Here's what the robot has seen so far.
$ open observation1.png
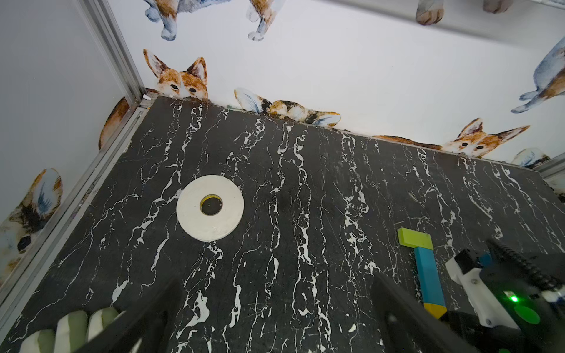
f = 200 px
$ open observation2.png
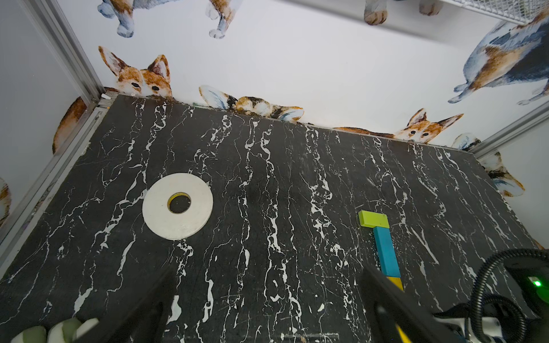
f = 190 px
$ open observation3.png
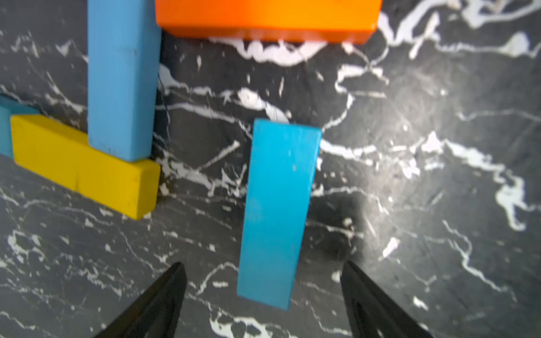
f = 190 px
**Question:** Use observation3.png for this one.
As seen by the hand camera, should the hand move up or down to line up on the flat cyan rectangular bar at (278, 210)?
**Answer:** Up

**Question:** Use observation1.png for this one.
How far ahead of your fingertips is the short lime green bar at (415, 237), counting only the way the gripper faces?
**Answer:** 0.231 m

